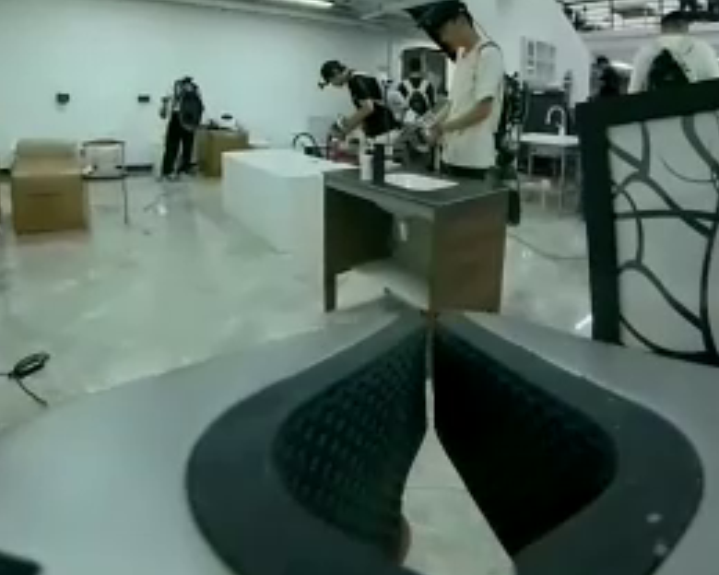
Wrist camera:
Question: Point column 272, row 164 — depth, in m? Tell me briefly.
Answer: Point column 272, row 164 is at a depth of 3.568 m.

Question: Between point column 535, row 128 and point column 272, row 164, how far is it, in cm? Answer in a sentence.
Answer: A straight line from point column 272, row 164 to point column 535, row 128 would be 282.6 cm long.

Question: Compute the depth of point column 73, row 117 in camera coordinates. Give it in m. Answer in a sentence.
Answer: Looking through the camera, point column 73, row 117 is about 4.792 m away.

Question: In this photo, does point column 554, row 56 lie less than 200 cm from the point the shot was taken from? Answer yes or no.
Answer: no

